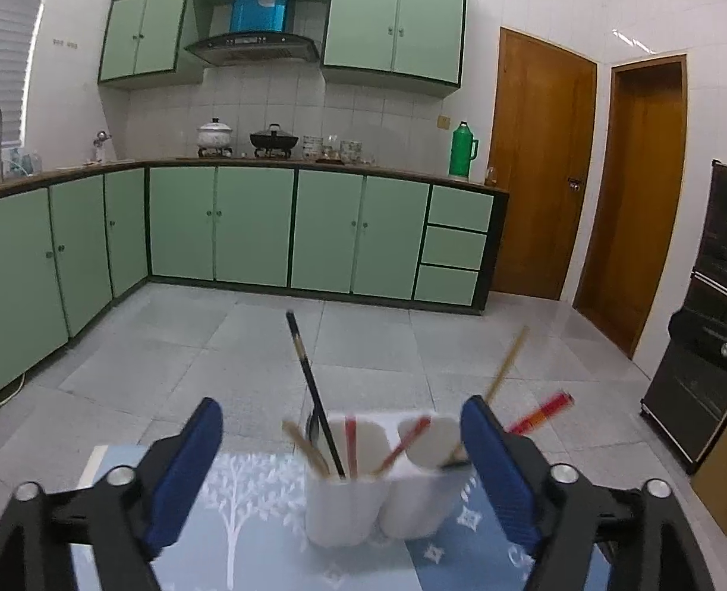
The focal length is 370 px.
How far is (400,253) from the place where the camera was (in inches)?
82.03

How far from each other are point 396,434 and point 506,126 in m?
2.631

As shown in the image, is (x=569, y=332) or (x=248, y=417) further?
(x=569, y=332)

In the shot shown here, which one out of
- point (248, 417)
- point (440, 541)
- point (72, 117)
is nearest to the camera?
point (440, 541)

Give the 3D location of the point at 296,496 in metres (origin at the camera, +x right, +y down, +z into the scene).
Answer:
(-0.071, 0.222, 0.353)

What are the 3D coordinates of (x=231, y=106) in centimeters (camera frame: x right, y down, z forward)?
(-91.8, -135.6, 222.1)

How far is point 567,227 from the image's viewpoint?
2.606 m

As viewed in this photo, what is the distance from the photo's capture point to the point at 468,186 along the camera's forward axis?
1.933m

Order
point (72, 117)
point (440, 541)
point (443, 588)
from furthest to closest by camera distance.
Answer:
point (72, 117) > point (440, 541) > point (443, 588)

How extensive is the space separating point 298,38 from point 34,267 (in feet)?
5.872

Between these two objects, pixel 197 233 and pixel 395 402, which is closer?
pixel 395 402

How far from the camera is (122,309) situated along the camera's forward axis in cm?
171.0

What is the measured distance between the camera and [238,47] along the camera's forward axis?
5.599ft

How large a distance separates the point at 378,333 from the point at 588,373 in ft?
3.958

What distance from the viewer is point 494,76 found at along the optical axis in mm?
2169

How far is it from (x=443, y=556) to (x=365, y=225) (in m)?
1.845

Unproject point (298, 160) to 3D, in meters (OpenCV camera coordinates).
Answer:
(-0.367, -0.777, 1.968)

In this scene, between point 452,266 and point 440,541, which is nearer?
point 440,541

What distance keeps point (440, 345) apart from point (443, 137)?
146.9cm

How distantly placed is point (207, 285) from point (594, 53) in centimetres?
347.6

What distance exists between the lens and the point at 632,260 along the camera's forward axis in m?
2.121

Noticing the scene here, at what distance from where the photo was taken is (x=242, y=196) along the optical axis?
194.2 centimetres

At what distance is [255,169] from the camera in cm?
188.4
